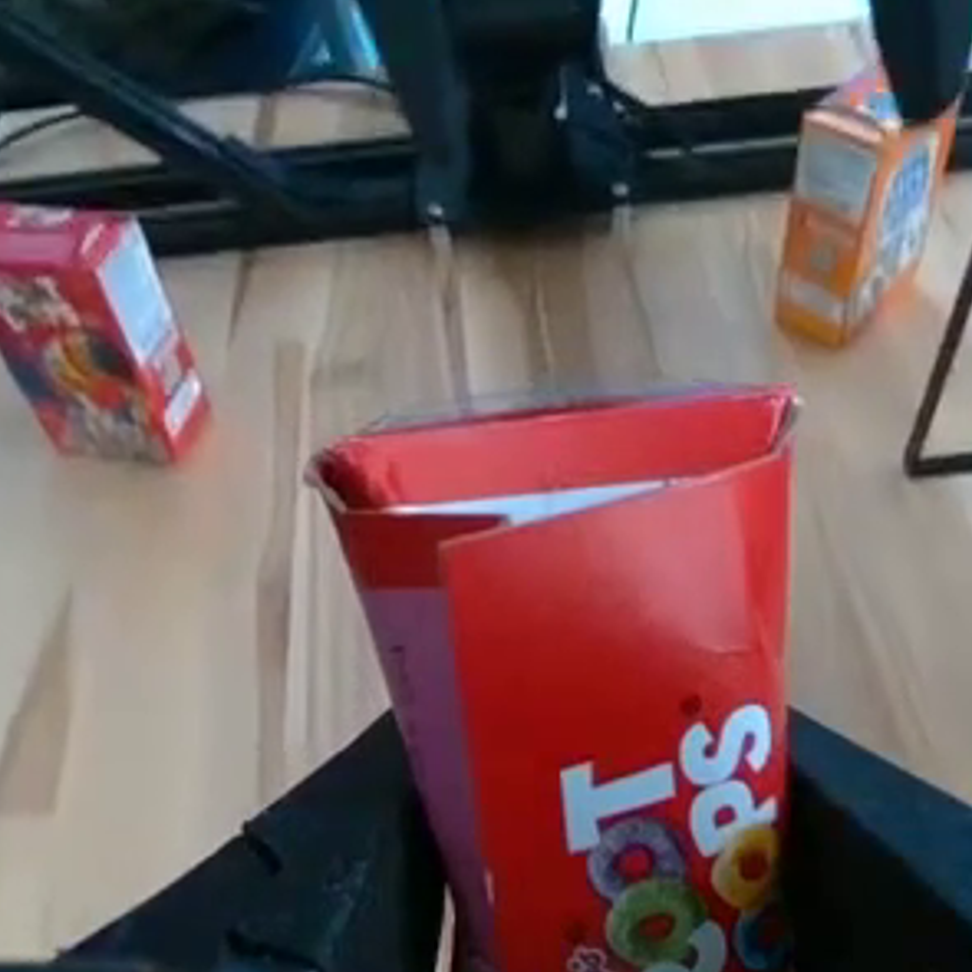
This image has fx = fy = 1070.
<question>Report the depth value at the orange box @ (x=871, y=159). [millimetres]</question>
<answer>471 millimetres</answer>
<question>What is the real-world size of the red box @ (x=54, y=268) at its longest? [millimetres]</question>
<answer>134 millimetres</answer>
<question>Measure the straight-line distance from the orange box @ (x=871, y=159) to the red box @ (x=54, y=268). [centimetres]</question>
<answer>35.9 centimetres</answer>
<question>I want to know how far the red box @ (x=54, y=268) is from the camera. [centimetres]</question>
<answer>45.4 centimetres</answer>
